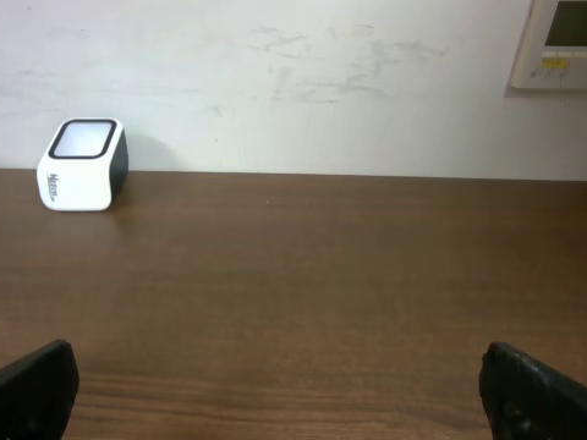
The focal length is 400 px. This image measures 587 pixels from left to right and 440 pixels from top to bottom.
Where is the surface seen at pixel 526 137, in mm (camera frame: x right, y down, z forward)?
(356, -127, 623)

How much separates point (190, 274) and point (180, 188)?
0.688ft

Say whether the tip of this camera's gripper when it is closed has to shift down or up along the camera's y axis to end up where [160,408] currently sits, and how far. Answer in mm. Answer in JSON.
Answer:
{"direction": "down", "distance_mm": 96}

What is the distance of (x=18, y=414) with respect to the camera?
0.073m

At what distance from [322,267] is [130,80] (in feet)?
1.289

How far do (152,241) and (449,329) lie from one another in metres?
0.322

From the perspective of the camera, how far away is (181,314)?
349 millimetres

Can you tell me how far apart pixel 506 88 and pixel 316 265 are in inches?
15.87

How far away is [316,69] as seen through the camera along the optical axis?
56.3 cm

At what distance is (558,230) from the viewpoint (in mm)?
517

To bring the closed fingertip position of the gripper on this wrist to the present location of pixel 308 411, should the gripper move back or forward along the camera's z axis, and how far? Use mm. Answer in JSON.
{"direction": "forward", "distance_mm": 179}

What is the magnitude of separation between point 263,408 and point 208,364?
5.7 centimetres

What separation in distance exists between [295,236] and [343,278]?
0.091 metres

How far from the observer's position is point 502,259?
17.74 inches

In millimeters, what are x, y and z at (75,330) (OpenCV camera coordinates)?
(-185, 94, 325)

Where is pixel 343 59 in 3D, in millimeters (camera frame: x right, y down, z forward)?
(69, -225, 558)

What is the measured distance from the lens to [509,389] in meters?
0.085

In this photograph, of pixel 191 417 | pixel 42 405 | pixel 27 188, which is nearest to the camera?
pixel 42 405

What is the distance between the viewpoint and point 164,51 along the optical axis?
545mm

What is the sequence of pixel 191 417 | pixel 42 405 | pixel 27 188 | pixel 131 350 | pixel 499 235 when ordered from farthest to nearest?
1. pixel 27 188
2. pixel 499 235
3. pixel 131 350
4. pixel 191 417
5. pixel 42 405

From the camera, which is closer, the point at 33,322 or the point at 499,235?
the point at 33,322

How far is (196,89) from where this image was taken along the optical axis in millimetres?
572

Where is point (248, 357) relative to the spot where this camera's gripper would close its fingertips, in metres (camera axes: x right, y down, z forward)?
(-0.030, 0.074, 0.217)

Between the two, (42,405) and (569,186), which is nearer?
(42,405)

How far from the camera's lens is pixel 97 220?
0.486 meters

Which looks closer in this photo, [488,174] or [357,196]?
[357,196]

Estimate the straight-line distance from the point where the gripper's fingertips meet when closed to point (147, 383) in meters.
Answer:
0.232
